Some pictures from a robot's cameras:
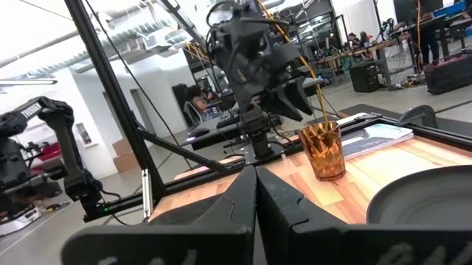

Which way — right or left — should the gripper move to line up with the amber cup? right
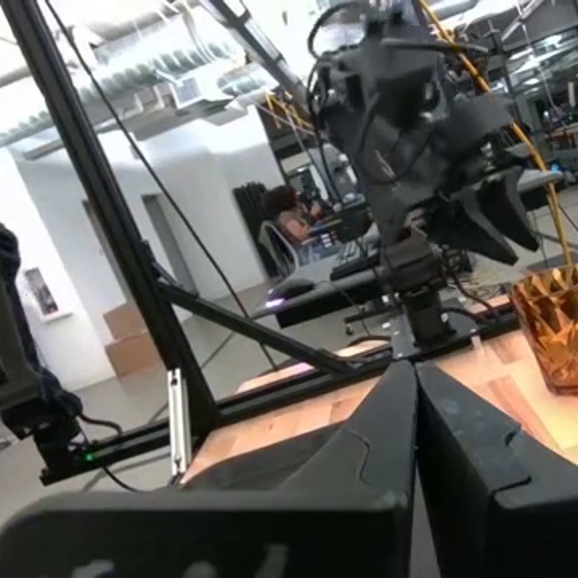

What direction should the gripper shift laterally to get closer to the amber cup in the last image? right
